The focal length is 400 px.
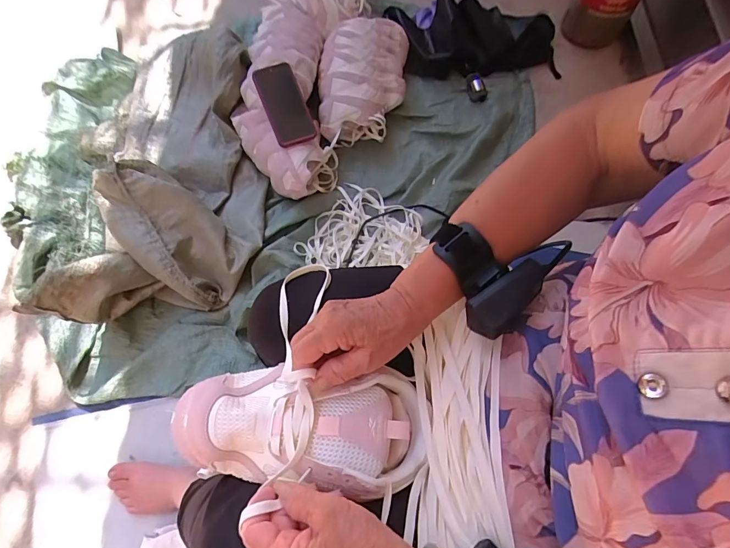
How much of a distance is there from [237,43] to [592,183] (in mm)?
897

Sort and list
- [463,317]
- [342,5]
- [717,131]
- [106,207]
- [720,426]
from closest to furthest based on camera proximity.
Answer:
[720,426] → [717,131] → [463,317] → [106,207] → [342,5]

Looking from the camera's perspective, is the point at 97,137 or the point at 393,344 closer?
the point at 393,344

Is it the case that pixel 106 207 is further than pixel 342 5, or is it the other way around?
pixel 342 5

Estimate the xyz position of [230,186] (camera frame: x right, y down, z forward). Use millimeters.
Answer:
(-300, -191, 886)

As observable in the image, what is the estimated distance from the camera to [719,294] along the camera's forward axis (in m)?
0.199

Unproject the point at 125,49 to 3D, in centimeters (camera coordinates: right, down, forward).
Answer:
(-67.6, -62.8, 114.7)

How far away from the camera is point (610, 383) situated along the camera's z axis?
0.207m

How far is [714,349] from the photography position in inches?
7.40

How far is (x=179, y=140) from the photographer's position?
918mm

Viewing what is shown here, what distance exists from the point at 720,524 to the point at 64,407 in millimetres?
923

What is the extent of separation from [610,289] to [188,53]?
1.010m

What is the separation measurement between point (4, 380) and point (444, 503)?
88.0 centimetres

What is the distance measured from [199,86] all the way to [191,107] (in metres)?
0.053

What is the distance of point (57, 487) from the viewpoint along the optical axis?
2.166 ft

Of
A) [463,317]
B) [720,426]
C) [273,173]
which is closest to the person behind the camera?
[720,426]

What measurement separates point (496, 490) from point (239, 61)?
96.8 cm

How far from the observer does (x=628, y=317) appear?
8.67 inches

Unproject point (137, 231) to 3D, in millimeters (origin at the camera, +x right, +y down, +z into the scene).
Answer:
(-416, -74, 719)

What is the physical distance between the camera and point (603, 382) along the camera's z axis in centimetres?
20.9

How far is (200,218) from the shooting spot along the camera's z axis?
0.751 m

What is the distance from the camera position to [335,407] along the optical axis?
1.122ft

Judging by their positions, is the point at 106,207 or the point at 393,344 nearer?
the point at 393,344
